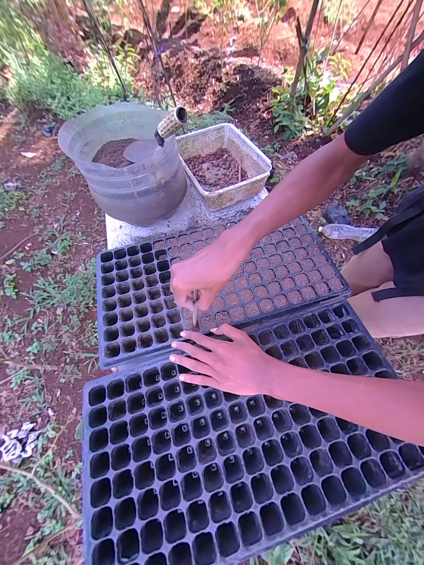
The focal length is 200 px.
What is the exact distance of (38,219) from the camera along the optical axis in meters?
1.574

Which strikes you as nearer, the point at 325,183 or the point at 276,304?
the point at 325,183

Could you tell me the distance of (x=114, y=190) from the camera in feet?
1.403

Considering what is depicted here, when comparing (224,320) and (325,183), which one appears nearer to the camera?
(325,183)

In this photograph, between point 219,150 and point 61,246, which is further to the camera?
point 61,246

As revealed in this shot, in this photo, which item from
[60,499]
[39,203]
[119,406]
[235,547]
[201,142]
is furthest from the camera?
[39,203]

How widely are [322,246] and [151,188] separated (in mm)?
1194

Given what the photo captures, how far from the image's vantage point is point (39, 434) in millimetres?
977

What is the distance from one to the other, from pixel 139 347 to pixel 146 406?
10.0 centimetres

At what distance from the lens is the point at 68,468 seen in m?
0.923

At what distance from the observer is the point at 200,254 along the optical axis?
287 mm

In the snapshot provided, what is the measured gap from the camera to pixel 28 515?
34.46 inches

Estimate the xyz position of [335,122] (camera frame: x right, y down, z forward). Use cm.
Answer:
(103.9, -134.4, 164.3)

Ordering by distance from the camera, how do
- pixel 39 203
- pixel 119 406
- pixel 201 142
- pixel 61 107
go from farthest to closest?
1. pixel 61 107
2. pixel 39 203
3. pixel 201 142
4. pixel 119 406

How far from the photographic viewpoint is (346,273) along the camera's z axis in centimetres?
62.5

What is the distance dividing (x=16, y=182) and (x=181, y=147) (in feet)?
6.825

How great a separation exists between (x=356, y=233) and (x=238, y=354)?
1329 millimetres

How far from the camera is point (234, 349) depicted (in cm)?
32.3

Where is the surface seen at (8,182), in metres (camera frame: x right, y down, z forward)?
(-1.834, -0.904, 1.762)

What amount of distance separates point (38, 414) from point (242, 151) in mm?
1543

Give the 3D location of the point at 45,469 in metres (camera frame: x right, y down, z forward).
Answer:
(-0.796, 0.896, 0.938)

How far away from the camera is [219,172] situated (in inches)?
25.49

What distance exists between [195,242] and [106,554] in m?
0.521
